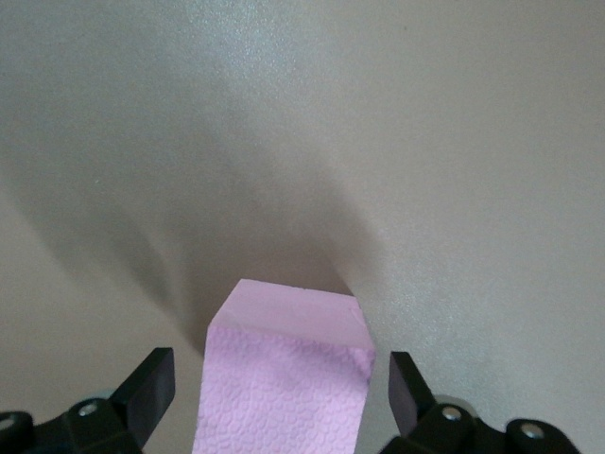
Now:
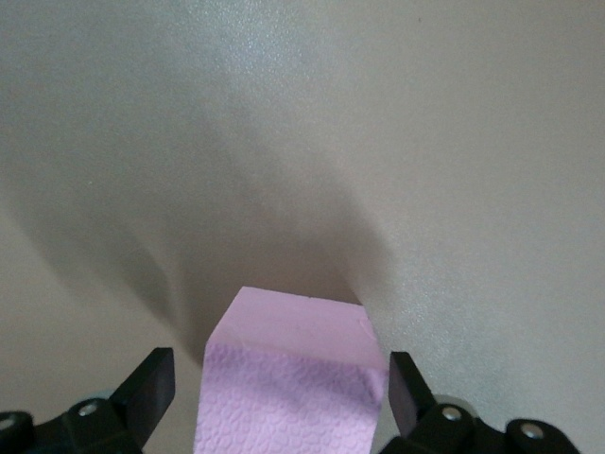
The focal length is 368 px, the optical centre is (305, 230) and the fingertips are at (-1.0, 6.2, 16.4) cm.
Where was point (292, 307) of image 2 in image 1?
[288, 297]
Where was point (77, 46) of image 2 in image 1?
[85, 54]
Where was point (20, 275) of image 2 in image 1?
[28, 269]
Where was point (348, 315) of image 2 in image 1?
[340, 304]
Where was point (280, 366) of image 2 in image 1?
[276, 347]
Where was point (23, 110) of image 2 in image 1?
[33, 113]
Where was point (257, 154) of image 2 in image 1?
[254, 154]
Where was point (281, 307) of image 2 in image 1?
[277, 297]
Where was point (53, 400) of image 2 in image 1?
[54, 395]
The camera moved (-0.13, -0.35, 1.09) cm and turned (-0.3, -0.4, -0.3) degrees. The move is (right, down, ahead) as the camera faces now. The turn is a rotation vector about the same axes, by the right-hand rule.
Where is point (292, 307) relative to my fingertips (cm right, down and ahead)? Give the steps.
Match in image 1: (288, 297)
Lens distortion: small
Corrected for the turn = (288, 297) rotated by (0.3, 0.4, 0.3) degrees = (290, 295)
Shift in y = 295 - 307 = -12 px
Pixels from centre = 295 - 230 = 65 px
Depth = (focal length * move down - pixels from centre * move ahead) / shift = (368 * (-0.35) - 65 * 1.09) / (-12) = (-128.8 - 70.85) / (-12) = -199.65 / (-12) = 16.6 cm
Right of the camera = (x - centre x) * depth / focal length = (292 - 305) * 16.6 / 368 = -0.6 cm
Down from the camera = (y - centre y) * depth / focal length = (307 - 230) * 16.6 / 368 = 3.5 cm
Offset = (right, down, depth) - fingertips = (-0.6, 3.5, 16.6) - (-1.0, 6.2, 16.4) = (0.4, -2.7, 0.2) cm
Between the fingers? no
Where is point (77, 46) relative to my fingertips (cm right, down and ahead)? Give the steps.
Match in image 1: (85, 54)
Lens distortion: small
Corrected for the turn = (85, 54) rotated by (0.3, 0.4, 0.3) degrees = (89, 51)
Shift in x = 89 - 77 = 12 px
Pixels from centre = 89 - 305 = -216 px
Depth = (focal length * move right - pixels from centre * move ahead) / shift = (368 * (-0.13) - (-216) * 1.09) / 12 = (-47.84 - (-235.44)) / 12 = 187.6 / 12 = 15.6 cm
Right of the camera: about -9.8 cm
Down from the camera: about -7.9 cm
Offset = (right, down, depth) - fingertips = (-9.8, -7.9, 15.6) - (-1.0, 6.2, 16.4) = (-8.8, -14.1, -0.8) cm
Between the fingers? no
